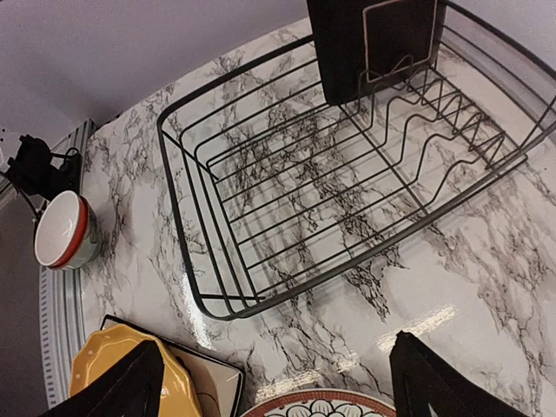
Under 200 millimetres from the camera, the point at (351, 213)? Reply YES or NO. NO
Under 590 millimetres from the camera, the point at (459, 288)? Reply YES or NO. YES
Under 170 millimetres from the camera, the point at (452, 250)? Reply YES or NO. NO
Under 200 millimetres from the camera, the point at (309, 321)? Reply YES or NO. NO
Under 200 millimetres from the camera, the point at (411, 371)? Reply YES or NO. YES
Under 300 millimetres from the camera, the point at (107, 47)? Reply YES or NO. NO
